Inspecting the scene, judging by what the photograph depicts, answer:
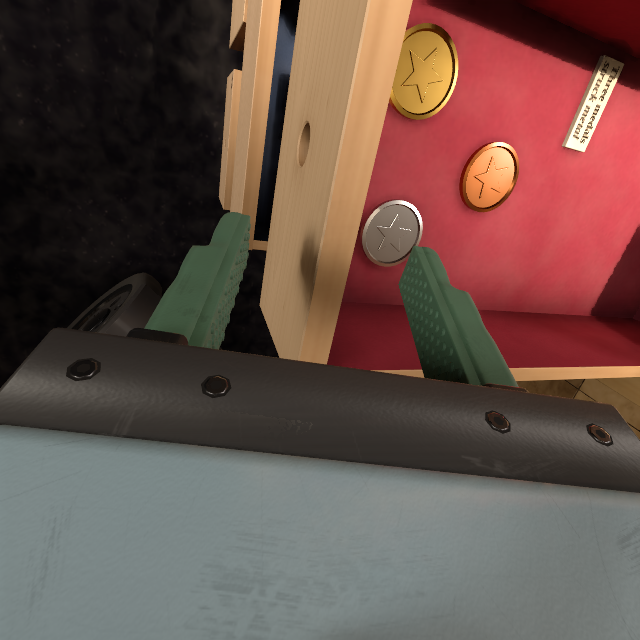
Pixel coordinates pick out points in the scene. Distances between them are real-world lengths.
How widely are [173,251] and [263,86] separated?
29.90 inches

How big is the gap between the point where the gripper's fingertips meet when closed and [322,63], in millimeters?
89

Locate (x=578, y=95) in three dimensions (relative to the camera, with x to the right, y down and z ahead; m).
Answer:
(0.193, -0.167, 0.269)

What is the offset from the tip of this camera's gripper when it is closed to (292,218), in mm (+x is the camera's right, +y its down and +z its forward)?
(-19, -28, 51)

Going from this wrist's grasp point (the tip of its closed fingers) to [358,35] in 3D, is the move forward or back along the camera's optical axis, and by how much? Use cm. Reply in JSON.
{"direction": "back", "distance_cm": 2.1}

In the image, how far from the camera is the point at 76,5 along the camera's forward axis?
73.6cm

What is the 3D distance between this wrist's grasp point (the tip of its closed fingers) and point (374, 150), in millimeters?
44

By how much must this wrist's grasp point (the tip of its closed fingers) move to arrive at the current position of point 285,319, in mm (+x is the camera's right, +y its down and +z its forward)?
(-24, 28, 57)

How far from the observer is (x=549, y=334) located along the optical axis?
315mm

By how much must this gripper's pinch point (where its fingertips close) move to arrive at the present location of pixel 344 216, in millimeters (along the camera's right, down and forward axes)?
(7, -16, 5)

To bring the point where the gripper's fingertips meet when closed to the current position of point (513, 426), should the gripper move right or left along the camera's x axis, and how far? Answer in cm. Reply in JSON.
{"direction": "right", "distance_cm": 3.1}

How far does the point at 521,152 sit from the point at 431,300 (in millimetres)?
229

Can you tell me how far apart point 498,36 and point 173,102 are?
84.5cm

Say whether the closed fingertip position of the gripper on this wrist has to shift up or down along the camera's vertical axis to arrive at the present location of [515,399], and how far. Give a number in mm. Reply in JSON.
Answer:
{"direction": "down", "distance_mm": 44}

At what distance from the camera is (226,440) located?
0.053 m

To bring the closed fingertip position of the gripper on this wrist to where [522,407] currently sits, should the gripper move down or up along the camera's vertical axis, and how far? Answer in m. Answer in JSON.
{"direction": "down", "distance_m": 0.045}

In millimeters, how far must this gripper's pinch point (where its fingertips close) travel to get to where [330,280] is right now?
20

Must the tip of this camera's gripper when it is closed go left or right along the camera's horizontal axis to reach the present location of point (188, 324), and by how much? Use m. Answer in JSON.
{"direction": "left", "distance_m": 0.035}

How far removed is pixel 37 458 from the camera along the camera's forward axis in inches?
1.79

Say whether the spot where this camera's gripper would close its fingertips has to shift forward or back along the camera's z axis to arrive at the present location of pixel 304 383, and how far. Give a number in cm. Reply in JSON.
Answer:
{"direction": "back", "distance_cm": 8.6}
